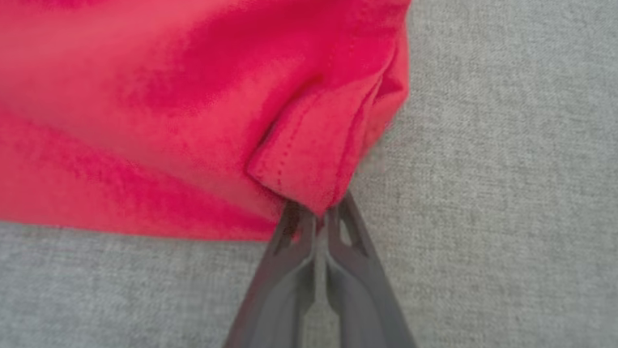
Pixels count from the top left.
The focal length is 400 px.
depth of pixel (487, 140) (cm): 12
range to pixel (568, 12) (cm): 14
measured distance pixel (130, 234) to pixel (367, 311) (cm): 7
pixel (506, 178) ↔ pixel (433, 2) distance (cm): 7
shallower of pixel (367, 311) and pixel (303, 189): pixel (367, 311)
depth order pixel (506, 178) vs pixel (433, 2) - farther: pixel (433, 2)
